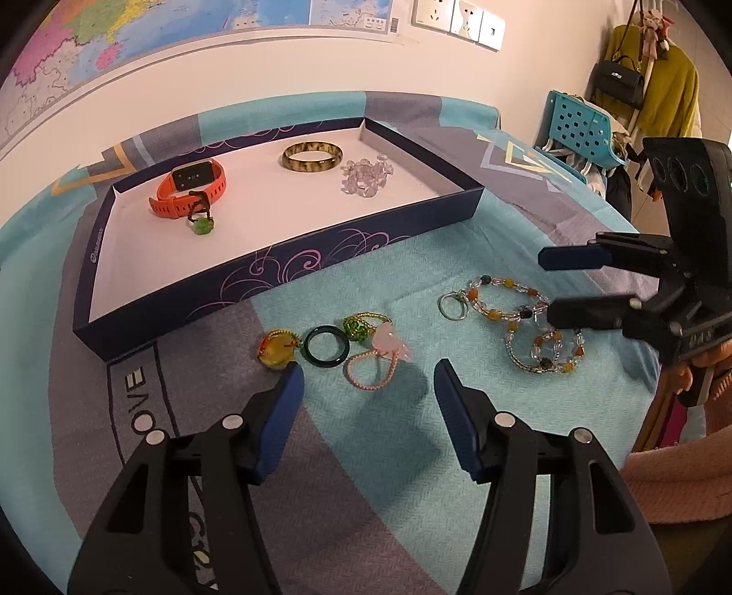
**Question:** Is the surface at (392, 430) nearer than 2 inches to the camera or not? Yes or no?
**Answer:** No

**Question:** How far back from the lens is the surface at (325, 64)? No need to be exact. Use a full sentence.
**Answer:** The surface at (325, 64) appears at a camera distance of 12 inches.

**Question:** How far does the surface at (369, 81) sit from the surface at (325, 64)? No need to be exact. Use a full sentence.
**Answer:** The real-world distance between the surface at (325, 64) and the surface at (369, 81) is approximately 3 inches.

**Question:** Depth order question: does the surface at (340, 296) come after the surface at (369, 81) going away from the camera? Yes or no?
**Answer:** No

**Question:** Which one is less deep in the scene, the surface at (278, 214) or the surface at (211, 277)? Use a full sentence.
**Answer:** Of the surface at (278, 214) and the surface at (211, 277), the camera is closer to the surface at (211, 277).

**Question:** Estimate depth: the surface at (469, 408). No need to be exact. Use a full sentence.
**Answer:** From the viewpoint of this photo, the surface at (469, 408) is 3 inches away.

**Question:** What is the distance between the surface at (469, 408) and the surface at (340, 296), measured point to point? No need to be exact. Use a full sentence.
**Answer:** The surface at (469, 408) and the surface at (340, 296) are 4 inches apart.

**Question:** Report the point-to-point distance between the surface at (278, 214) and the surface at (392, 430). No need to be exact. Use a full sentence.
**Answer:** The Euclidean distance from the surface at (278, 214) to the surface at (392, 430) measures 7 inches.

